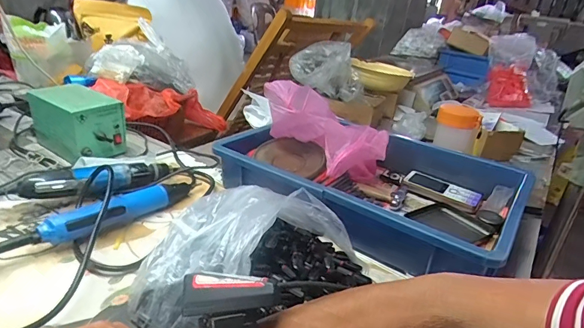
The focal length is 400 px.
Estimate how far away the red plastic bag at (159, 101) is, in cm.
103.7
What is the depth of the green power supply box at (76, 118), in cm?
70.6
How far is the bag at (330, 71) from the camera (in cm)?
96.9
